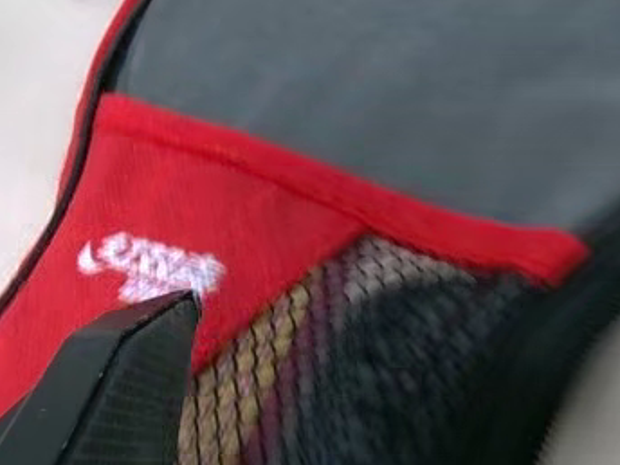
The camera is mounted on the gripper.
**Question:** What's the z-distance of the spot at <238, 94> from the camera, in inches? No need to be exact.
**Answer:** Roughly 8in

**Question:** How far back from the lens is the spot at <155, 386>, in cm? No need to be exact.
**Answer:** Roughly 9cm

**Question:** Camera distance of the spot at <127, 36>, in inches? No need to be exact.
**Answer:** Roughly 8in

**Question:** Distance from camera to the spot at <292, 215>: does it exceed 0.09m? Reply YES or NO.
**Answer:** YES

